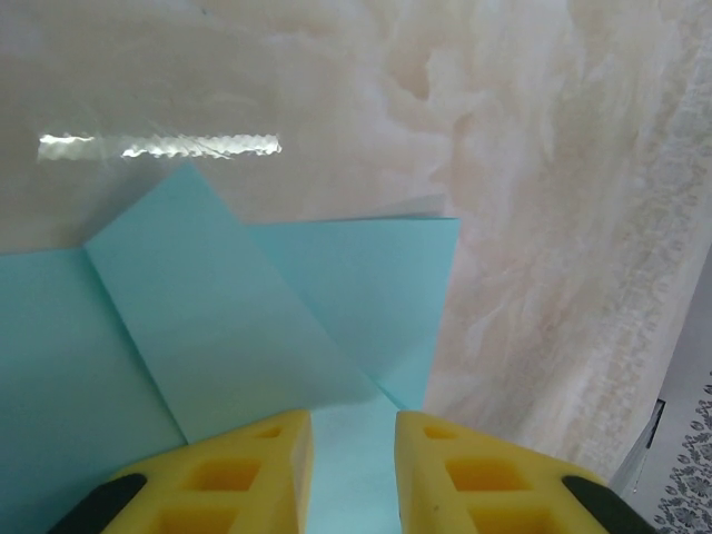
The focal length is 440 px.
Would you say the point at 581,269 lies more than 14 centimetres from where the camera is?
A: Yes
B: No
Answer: A
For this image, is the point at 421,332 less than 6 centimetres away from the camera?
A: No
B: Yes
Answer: A
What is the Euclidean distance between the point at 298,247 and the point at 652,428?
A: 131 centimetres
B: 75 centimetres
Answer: B
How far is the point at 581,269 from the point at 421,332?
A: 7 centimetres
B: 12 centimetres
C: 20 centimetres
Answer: B
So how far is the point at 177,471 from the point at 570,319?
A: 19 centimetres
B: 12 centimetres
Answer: A
